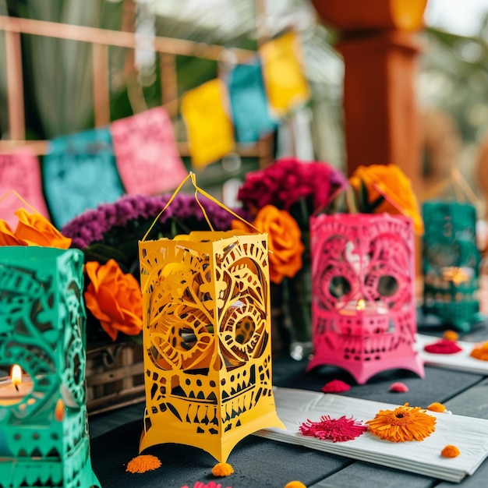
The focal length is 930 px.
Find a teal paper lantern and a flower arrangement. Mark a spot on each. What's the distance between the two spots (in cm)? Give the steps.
Teal paper lantern: at (450, 263), depth ≈ 116.5 cm
Flower arrangement: at (309, 199), depth ≈ 107.3 cm
Difference across the image ≈ 19.9 cm
Depth difference = 116.5 - 107.3 = 9.2 cm
Distance = √(difference across the image² + depth difference²) = √(19.9² + 9.2²) = 21.9 cm
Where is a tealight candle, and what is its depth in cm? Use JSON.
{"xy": [362, 308], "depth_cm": 94.7}
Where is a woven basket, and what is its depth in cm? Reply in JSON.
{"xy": [114, 376], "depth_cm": 89.9}
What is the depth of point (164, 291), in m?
0.801
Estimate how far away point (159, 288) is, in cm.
80.2
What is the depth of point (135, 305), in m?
0.880
